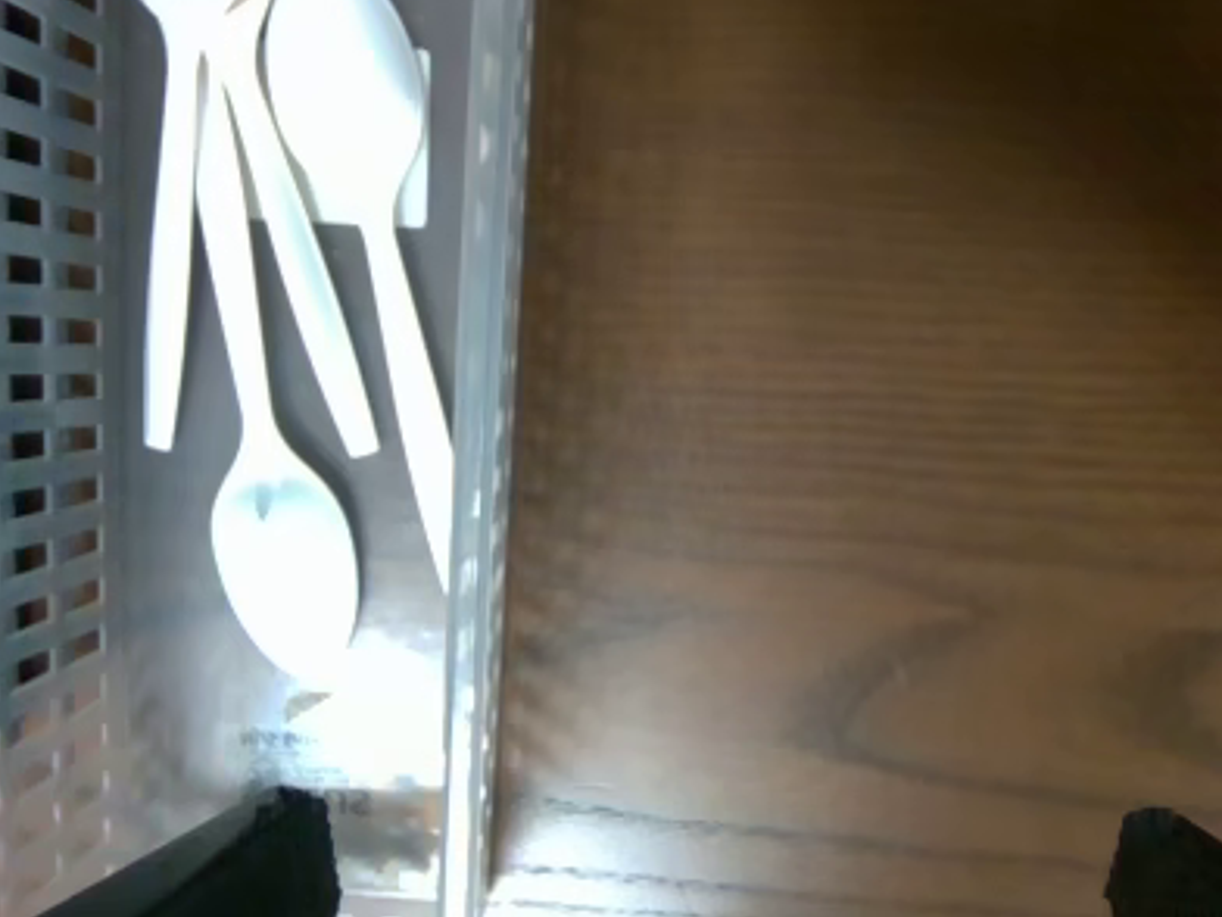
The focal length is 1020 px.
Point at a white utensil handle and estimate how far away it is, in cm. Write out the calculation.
Pixel: (297, 251)
Opposite edges: (233, 57), (365, 454)
Apparent size = sqrt((365 - 233)**2 + (454 - 57)**2) = 418 px
Real size ~ 10.3 cm
Distance = focal length * real size / apparent size = 1020 * 10.3 / 418 = 25.1 cm
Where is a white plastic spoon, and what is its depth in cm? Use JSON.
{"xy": [185, 7], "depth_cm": 24.4}
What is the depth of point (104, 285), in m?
0.256
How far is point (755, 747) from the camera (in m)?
0.290
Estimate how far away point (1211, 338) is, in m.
0.277
